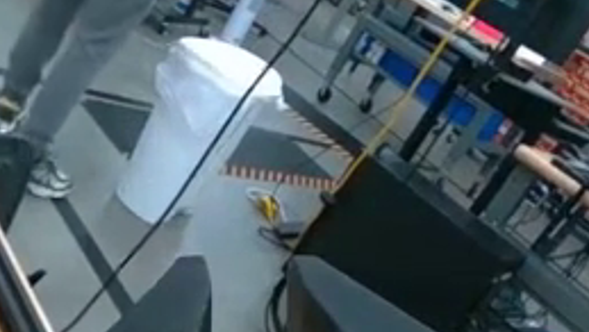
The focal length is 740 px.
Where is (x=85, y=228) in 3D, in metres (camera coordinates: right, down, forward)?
(-0.659, 0.197, 2.253)

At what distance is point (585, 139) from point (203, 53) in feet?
5.00

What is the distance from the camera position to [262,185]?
334.0cm

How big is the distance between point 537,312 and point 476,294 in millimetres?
600

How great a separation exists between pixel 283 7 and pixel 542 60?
270.1cm

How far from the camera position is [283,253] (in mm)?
2872

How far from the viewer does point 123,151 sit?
113.66 inches

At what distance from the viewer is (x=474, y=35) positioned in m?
3.15

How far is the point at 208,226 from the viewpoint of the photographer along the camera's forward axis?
271.8 cm

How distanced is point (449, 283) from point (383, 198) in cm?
32.0

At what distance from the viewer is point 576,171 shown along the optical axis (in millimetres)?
2469

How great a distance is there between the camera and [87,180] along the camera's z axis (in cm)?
252.2

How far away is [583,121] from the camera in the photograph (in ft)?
10.18

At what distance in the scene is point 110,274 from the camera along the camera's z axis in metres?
2.11

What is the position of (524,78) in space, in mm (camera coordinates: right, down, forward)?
(849, -331, 2931)

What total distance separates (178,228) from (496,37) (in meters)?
1.43

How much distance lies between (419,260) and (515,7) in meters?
1.04

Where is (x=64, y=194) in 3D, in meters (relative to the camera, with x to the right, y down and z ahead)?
(-0.755, 0.094, 2.344)
